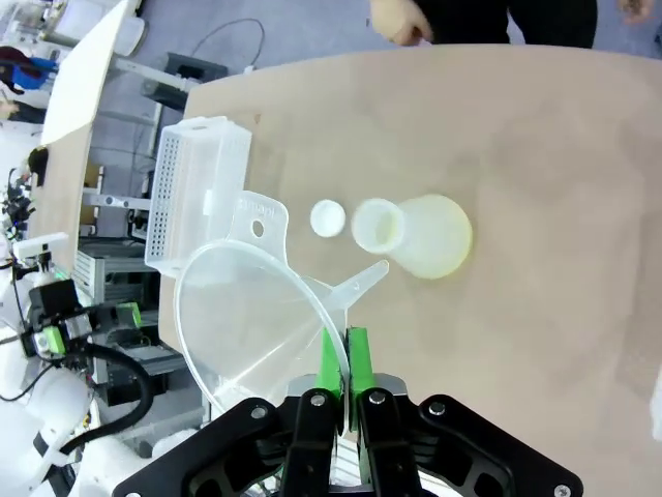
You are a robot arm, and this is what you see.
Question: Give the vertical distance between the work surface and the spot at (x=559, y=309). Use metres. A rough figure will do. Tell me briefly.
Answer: Its height is 0.00 meters.

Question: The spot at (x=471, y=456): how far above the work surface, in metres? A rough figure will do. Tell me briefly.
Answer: It's 0.37 meters up.

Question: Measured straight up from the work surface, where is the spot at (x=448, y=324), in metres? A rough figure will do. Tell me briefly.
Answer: Its height is 0.00 meters.

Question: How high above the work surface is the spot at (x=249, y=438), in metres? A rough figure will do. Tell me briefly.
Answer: It's 0.39 meters up.

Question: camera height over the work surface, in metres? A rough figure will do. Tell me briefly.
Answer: It's 0.45 meters up.

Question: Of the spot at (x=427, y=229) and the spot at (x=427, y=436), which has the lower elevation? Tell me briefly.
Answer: It's the spot at (x=427, y=229).

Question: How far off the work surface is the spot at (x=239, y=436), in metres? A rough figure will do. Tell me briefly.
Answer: It's 0.39 meters up.

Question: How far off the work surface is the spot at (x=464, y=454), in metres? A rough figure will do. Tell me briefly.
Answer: Its height is 0.36 meters.

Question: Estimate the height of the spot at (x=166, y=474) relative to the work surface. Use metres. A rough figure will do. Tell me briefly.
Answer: Its height is 0.41 meters.

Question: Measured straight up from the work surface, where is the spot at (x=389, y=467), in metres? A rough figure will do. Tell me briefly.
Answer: Its height is 0.38 meters.

